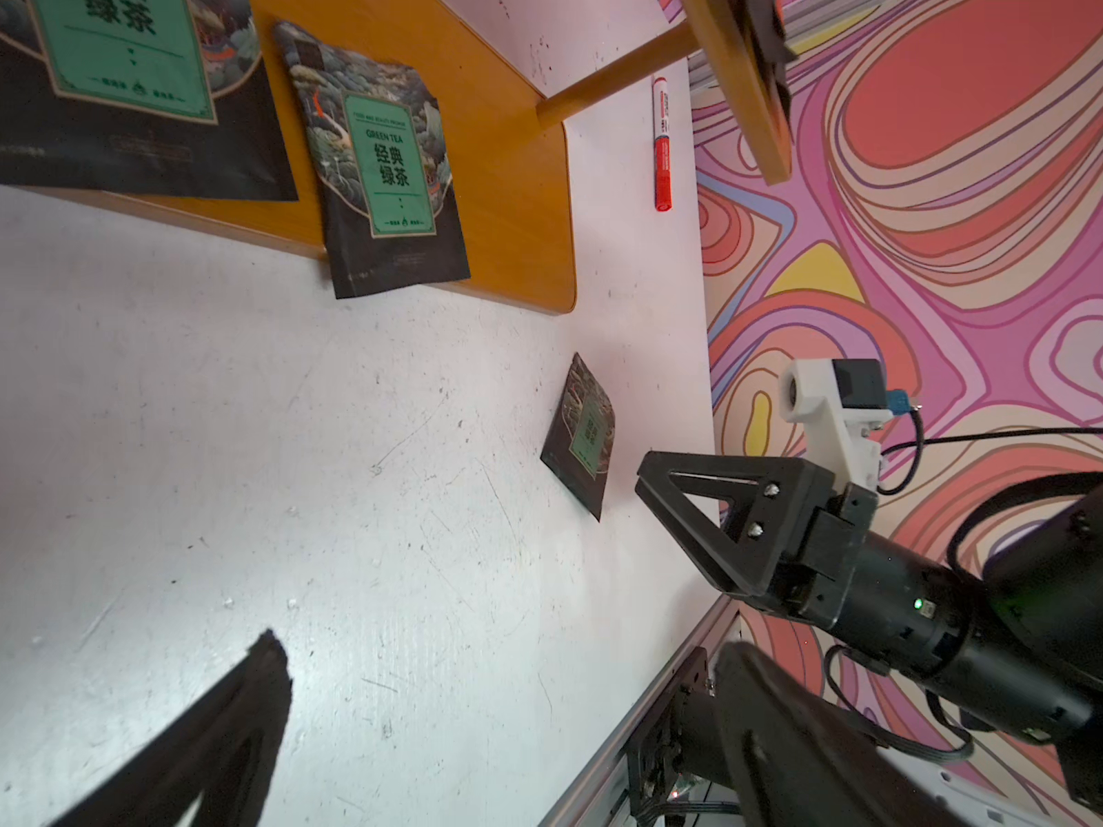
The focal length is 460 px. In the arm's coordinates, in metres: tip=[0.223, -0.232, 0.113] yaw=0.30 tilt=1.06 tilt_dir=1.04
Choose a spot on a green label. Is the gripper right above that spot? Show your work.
Green label: at (387, 153)
Where the gripper would land: (263, 598)
Error right in the image ~ 0.028 m
Error up in the image ~ 0.162 m
Image right, in the arm's axes = (cos(yaw), sin(yaw)) = (cos(0.30), sin(0.30)) = (0.955, 0.296)
Image up, in the arm's axes = (-sin(yaw), cos(yaw)) = (-0.296, 0.955)
Move = error right * image right + error up * image up = 0.028 * (0.955, 0.296) + 0.162 * (-0.296, 0.955) = (-0.021, 0.163) m
Target = tip + move = (0.223, -0.232) + (-0.021, 0.163) = (0.202, -0.069) m
Distance to move = sqrt((-0.021)**2 + 0.163**2) = 0.164 m
Lined up (within 0.02 m)? 0.164 >= 0.02, so no
